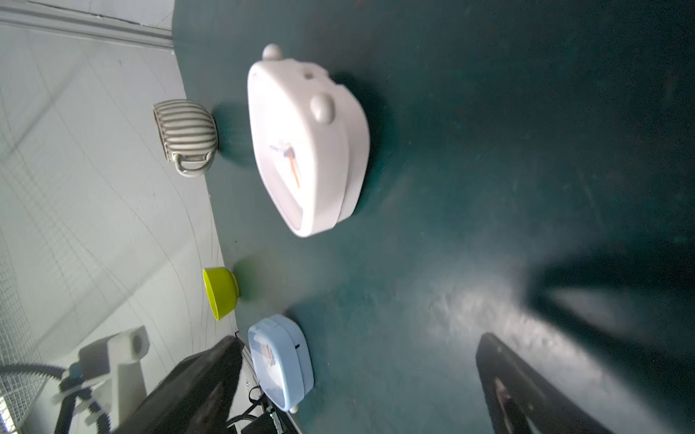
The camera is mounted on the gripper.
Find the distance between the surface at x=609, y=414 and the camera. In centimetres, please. Roughly 8.8 centimetres
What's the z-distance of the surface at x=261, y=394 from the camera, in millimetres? Roughly 491 millimetres
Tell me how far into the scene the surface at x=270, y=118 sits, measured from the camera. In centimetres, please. Roughly 15.8 centimetres
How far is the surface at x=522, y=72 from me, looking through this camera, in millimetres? Roughly 90 millimetres
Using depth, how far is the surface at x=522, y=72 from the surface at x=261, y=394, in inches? Roughly 24.0 inches
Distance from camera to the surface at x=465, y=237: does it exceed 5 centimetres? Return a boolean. True
